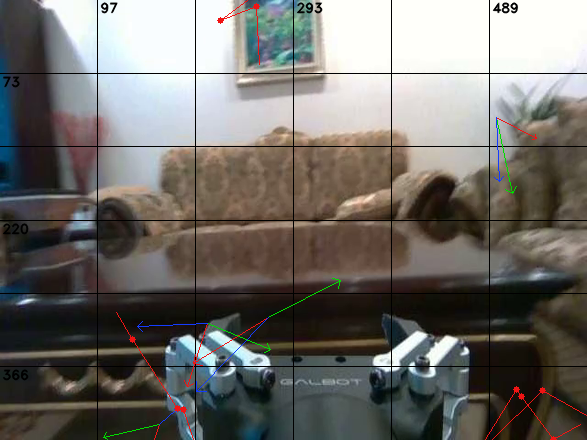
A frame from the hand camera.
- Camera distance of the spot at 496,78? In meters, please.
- approximately 2.56 metres
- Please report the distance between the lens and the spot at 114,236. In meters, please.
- approximately 1.91 metres
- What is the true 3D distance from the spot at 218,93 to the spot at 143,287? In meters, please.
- approximately 2.35 metres
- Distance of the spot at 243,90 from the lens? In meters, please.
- approximately 2.73 metres
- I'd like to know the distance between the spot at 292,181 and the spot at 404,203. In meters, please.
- approximately 0.94 metres
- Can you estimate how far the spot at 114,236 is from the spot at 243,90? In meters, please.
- approximately 1.45 metres
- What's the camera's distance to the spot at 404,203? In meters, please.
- approximately 1.80 metres
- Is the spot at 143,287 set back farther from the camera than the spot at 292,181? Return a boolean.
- false
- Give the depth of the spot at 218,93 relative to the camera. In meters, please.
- approximately 2.75 metres
